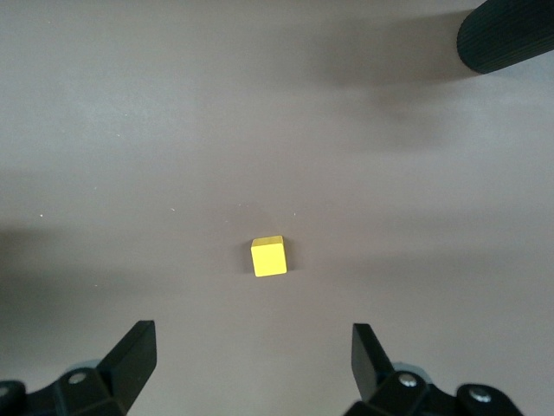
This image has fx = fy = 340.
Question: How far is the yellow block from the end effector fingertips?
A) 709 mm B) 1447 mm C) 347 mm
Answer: C) 347 mm

